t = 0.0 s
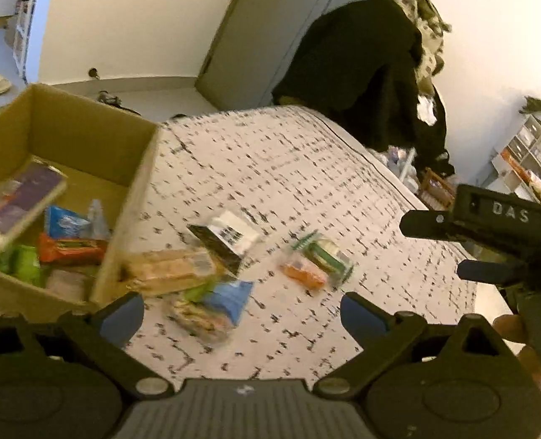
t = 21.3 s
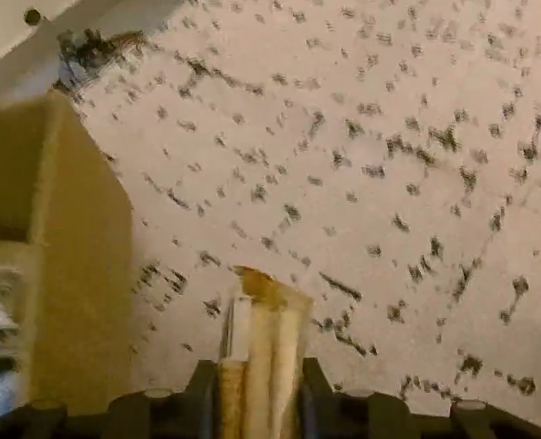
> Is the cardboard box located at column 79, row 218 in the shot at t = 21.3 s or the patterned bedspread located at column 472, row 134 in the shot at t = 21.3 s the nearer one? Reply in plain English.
Of the cardboard box located at column 79, row 218 in the shot at t = 21.3 s and the patterned bedspread located at column 472, row 134 in the shot at t = 21.3 s, the shallower in depth is the cardboard box.
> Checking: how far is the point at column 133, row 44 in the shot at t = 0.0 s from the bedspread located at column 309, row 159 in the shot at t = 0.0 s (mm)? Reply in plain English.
A straight line from the point at column 133, row 44 in the shot at t = 0.0 s to the bedspread located at column 309, row 159 in the shot at t = 0.0 s would be 1127 millimeters long.
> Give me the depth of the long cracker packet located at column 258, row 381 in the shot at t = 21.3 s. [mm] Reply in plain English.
The distance from the camera to the long cracker packet located at column 258, row 381 in the shot at t = 21.3 s is 119 millimeters.
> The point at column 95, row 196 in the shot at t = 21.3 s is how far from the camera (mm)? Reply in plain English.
The picture puts the point at column 95, row 196 in the shot at t = 21.3 s at a depth of 179 millimeters.
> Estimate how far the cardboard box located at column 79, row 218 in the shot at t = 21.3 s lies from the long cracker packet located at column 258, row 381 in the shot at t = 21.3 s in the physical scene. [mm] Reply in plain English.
The real-world distance between the long cracker packet located at column 258, row 381 in the shot at t = 21.3 s and the cardboard box located at column 79, row 218 in the shot at t = 21.3 s is approximately 83 millimeters.
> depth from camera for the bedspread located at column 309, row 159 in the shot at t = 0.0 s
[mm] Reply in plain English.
The bedspread located at column 309, row 159 in the shot at t = 0.0 s sits 565 millimeters from the camera.
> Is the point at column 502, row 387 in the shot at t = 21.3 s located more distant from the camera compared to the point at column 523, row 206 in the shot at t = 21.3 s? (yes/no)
no
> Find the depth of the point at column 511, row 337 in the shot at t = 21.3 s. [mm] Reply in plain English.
The z-distance from the camera to the point at column 511, row 337 in the shot at t = 21.3 s is 186 millimeters.
